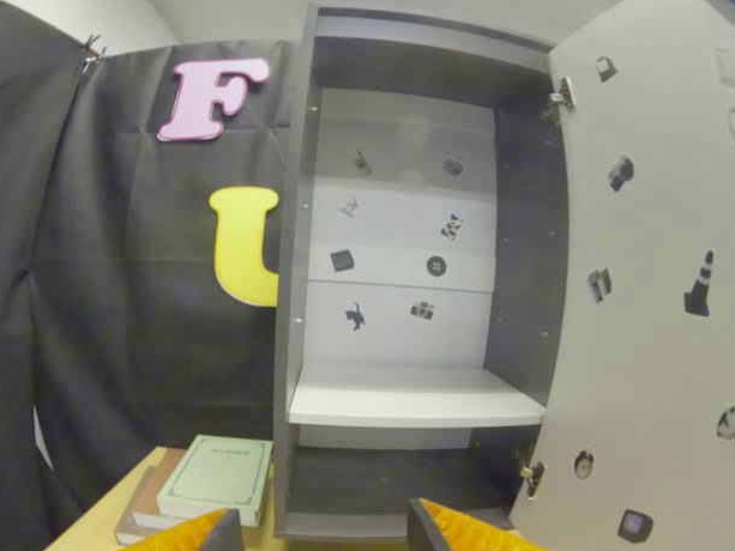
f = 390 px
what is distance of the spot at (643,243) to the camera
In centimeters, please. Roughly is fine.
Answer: 33
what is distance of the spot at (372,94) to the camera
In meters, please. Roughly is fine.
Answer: 0.74
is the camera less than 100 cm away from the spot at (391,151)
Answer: Yes
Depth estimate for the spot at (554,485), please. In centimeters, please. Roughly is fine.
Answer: 39
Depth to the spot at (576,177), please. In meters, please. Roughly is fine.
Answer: 0.45
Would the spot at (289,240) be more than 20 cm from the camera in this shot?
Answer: Yes
